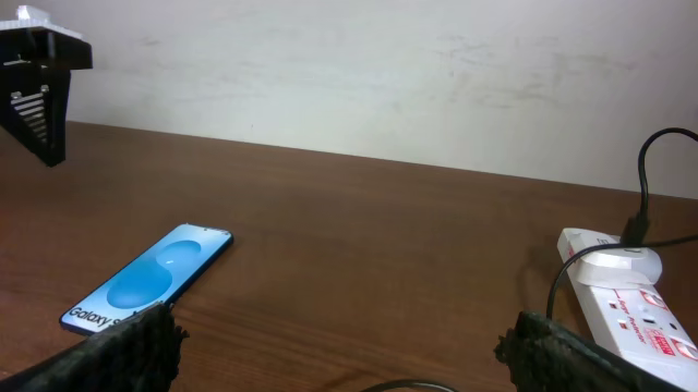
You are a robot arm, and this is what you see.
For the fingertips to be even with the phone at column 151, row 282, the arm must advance 19.7 cm.
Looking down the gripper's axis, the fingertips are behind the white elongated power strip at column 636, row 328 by 14.0 cm.
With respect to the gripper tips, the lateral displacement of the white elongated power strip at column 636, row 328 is 23.1 cm to the right.
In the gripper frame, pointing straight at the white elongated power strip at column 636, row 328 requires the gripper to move down.
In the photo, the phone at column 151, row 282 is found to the left of the gripper.
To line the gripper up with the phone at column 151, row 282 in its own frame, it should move 18.7 cm to the left and 14.4 cm down.
